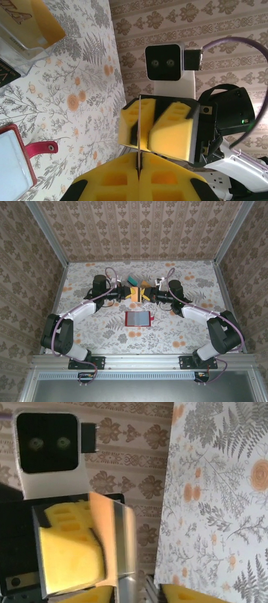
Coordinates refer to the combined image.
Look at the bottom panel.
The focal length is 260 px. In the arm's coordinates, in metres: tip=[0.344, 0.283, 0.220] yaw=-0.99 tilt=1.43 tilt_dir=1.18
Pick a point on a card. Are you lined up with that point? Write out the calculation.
Card: at (123, 538)
Where the gripper would land if lowered vertically: (137, 596)
Error right in the picture ≈ 0.005 m (measured parallel to the ground, though from here the point appears left of the landing spot)
Error up in the picture ≈ 0.020 m
Picture right, in the arm's axes = (cos(yaw), sin(yaw)) = (cos(-0.99), sin(-0.99)) = (0.549, -0.836)
Picture up, in the arm's axes = (-sin(yaw), cos(yaw)) = (0.836, 0.549)
Move = error right × picture right + error up × picture up = 0.005 × (0.549, -0.836) + 0.020 × (0.836, 0.549) = (0.019, 0.007) m
Target = tip + move = (0.344, 0.283) + (0.019, 0.007) = (0.363, 0.290) m
Distance to move = √(0.019² + 0.007²) = 0.02025 m
Lined up (within 0.02 m)? 0.02025 ≥ 0.02, so no
